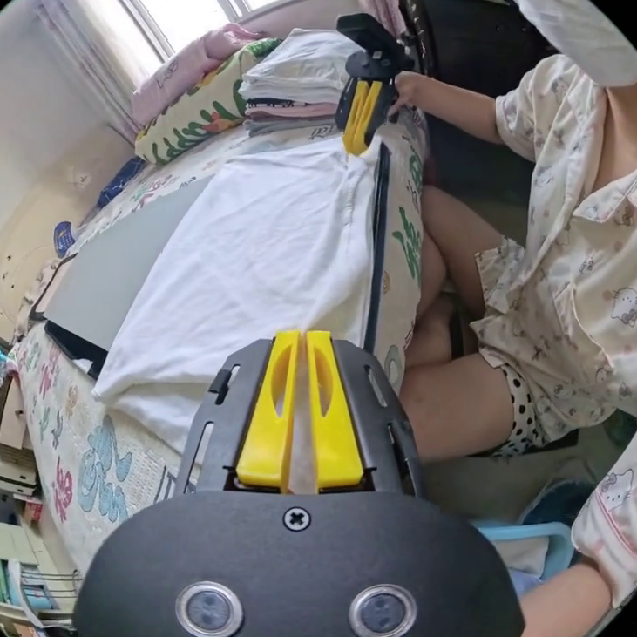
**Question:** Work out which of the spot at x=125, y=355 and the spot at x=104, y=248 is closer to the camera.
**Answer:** the spot at x=125, y=355

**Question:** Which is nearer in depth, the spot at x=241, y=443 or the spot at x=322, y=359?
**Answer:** the spot at x=241, y=443

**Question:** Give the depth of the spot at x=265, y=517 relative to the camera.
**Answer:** 4.3 centimetres

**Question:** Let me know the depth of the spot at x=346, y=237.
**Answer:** 23.5 centimetres

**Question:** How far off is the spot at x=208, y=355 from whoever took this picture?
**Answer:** 21.3 centimetres

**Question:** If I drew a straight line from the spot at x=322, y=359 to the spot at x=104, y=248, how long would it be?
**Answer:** 88.5 centimetres

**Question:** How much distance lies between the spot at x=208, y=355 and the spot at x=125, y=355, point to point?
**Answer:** 14.6 centimetres

